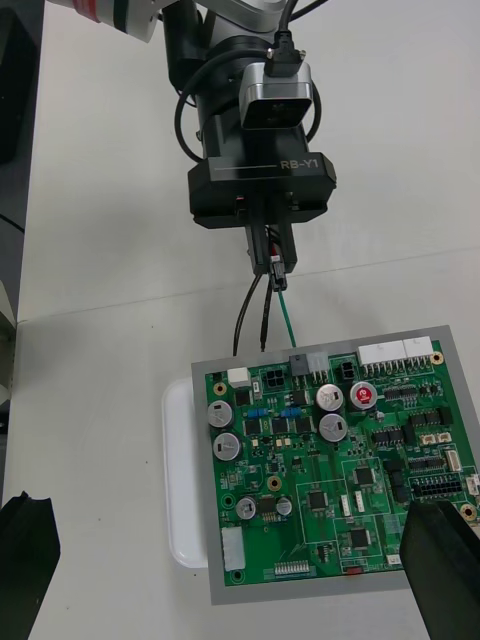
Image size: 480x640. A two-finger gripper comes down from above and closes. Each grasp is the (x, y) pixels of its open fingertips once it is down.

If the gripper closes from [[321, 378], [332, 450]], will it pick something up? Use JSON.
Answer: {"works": true}

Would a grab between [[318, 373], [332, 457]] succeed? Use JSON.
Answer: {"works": true}

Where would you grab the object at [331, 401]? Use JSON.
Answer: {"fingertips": [[302, 378], [355, 455]]}

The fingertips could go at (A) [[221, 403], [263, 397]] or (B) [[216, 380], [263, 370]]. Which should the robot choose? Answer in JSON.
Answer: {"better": "B", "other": "slips"}

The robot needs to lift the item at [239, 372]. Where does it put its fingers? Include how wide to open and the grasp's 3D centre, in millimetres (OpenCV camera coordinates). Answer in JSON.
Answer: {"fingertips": [[216, 383], [264, 375]], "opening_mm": 35, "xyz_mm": [4, 42, 286]}

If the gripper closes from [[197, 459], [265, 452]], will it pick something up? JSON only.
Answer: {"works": true}

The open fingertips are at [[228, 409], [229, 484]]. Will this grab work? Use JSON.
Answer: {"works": false, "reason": "blocked"}

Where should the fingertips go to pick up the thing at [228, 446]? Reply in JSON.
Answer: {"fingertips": [[196, 460], [261, 430]]}

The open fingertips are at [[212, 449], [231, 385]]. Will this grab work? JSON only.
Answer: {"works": false, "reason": "blocked"}

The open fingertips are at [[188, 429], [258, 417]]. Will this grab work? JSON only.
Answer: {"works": true}

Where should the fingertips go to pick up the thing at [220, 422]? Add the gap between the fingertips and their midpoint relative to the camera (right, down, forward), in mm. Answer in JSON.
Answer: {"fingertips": [[190, 419], [254, 413]], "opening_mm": 47, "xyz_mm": [-9, 68, 281]}

